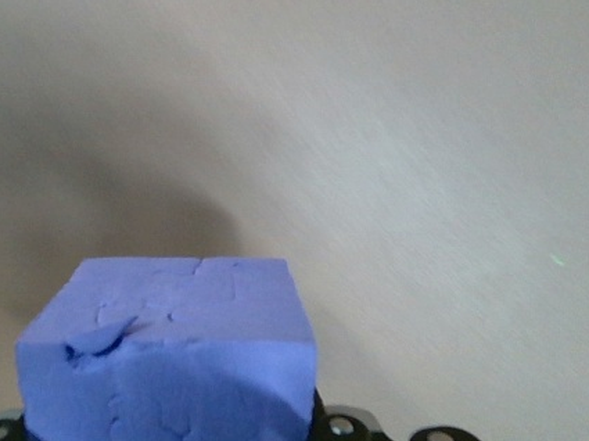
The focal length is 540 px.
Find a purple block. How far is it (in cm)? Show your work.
Pixel: (168, 368)
Opposite edges: (20, 382), (315, 382)
Size in pixels = 315 - 20 = 295 px
Actual size ≈ 5.9 cm
Depth = focal length · actual size / size in pixels = 540 · 5.9 / 295 = 10.8 cm
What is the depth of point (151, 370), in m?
0.105
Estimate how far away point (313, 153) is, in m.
0.215
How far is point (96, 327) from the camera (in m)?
0.110
